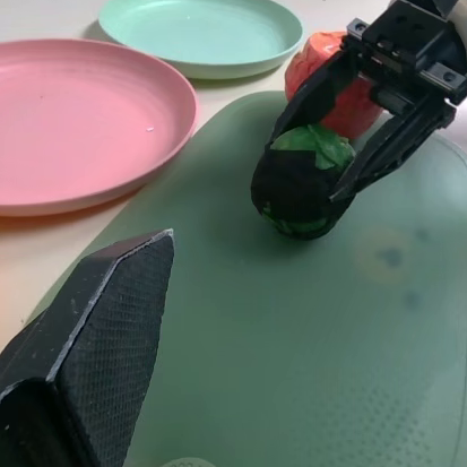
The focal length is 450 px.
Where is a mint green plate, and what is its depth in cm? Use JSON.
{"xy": [215, 32], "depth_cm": 45.5}
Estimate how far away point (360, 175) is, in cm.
22.6
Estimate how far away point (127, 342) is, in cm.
7.4
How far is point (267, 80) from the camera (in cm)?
40.1
